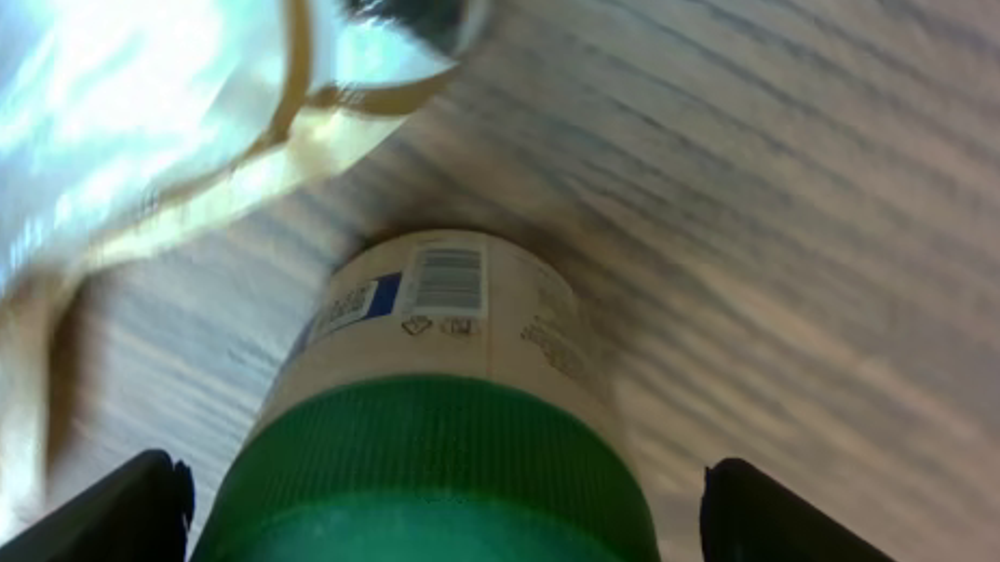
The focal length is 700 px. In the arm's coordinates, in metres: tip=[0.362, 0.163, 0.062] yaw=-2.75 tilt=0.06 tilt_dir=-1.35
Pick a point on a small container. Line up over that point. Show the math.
Small container: pixel (433, 504)
Spot straight below the gripper: (460, 281)
Gap right in the image ~ -0.003 m
Gap up in the image ~ 0.015 m, after correcting for the viewing angle (in raw pixels, the point is below the landing spot)
Image right, in the arm's axes = (cos(yaw), sin(yaw)) = (cos(-2.75), sin(-2.75)) = (-0.924, -0.382)
Image up, in the arm's axes = (-sin(yaw), cos(yaw)) = (0.382, -0.924)
Move = gap right * image right + gap up * image up = -0.003 * (-0.924, -0.382) + 0.015 * (0.382, -0.924) = (0.009, -0.013) m
New position = tip + move = (0.362, 0.163) + (0.009, -0.013) = (0.371, 0.150) m
Length of the move = sqrt(0.009**2 + (-0.013)**2) = 0.016 m
Already lined up (within 0.02 m)? 0.016 < 0.02, so yes
